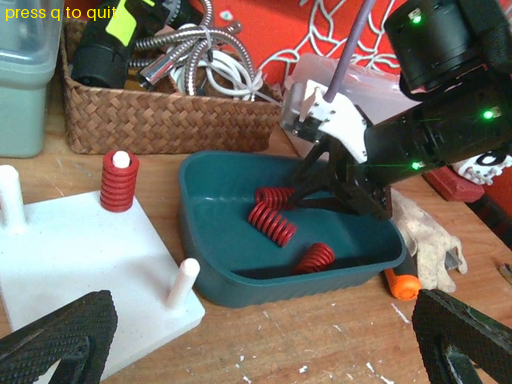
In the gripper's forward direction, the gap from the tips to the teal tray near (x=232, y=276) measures 11.2 cm.
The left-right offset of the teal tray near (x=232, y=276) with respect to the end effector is 2.4 cm left.
